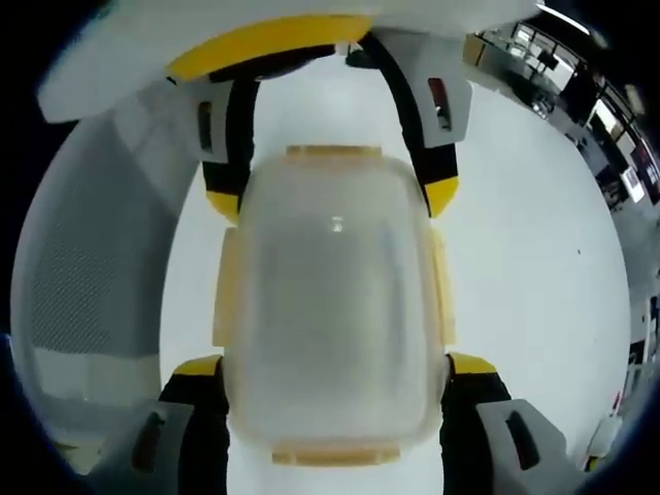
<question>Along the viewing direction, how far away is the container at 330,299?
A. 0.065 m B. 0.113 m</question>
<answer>B</answer>
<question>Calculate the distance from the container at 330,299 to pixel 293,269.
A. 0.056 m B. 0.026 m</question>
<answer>B</answer>
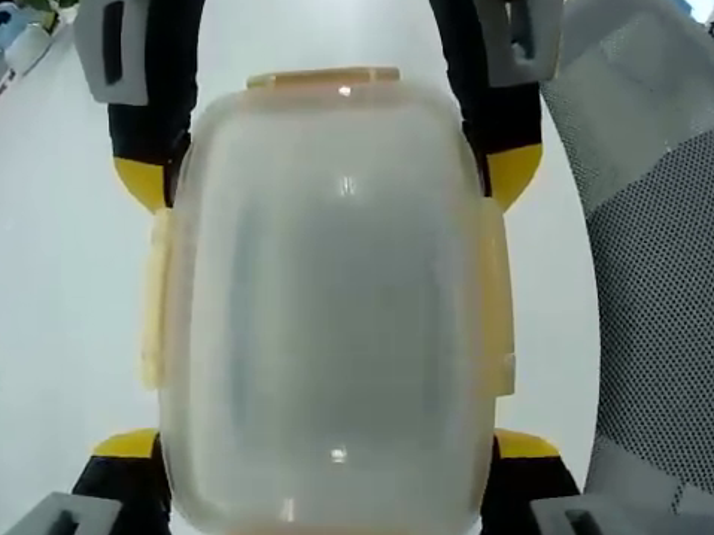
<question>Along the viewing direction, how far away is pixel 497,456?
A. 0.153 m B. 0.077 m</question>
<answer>B</answer>
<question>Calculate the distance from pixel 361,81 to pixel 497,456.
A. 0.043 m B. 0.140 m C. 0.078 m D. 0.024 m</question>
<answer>B</answer>
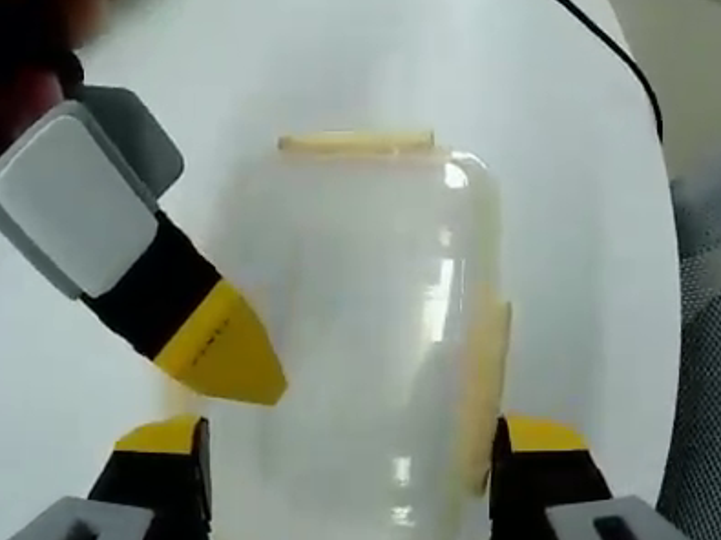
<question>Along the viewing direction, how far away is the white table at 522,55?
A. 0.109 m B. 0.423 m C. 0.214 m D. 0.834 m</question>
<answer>C</answer>
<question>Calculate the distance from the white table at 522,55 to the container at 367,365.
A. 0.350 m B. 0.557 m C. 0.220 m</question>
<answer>C</answer>
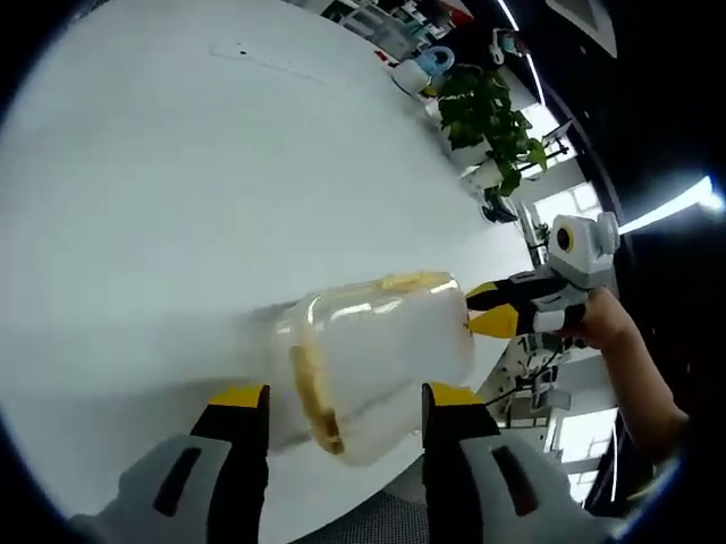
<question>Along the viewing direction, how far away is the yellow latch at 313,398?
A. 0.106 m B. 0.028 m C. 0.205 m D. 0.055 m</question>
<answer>A</answer>
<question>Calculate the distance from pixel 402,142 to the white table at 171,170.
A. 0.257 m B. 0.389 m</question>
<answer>B</answer>
